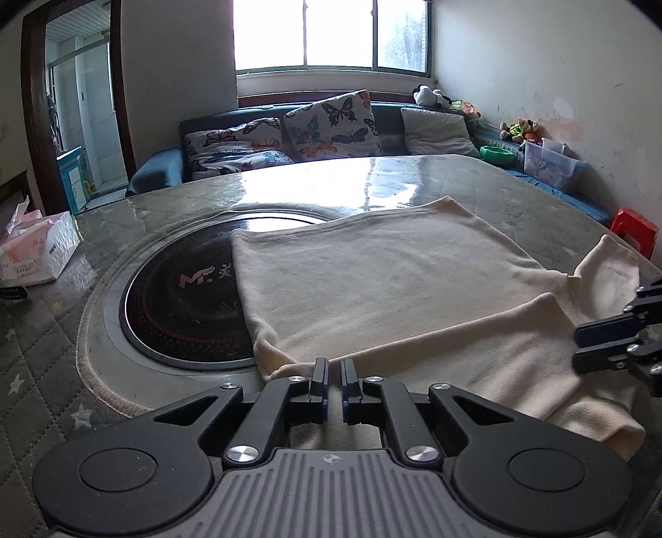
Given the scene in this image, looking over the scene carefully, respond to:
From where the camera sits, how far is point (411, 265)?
27.2 cm

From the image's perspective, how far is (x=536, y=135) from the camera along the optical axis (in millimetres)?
1723

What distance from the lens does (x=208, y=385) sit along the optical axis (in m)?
0.18

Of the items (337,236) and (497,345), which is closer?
(497,345)

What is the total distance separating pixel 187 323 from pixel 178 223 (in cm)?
21.0

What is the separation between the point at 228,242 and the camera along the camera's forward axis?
0.33 metres

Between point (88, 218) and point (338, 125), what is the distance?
1.74 meters

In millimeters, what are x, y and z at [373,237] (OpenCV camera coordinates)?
(42, -58, 315)

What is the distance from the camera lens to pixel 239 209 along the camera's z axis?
39.9cm

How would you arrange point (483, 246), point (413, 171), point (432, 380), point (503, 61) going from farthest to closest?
point (503, 61)
point (413, 171)
point (483, 246)
point (432, 380)

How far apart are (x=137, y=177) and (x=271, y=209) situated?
112.4cm

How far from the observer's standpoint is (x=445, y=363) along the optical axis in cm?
18.2

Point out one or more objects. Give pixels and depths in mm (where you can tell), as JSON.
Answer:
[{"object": "black round hob", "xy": [186, 298], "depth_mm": 251}, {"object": "red stool", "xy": [633, 231]}, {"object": "tissue box", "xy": [37, 252]}, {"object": "plastic bin", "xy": [550, 165], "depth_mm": 1531}, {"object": "round table", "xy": [372, 182], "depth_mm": 477}]

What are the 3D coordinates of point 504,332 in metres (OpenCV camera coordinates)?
(0.125, 0.029, 0.198)

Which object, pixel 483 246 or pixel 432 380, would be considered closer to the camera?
pixel 432 380

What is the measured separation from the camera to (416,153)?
6.490 ft

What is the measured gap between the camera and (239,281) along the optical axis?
25.1 cm

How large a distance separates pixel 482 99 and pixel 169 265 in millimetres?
2927
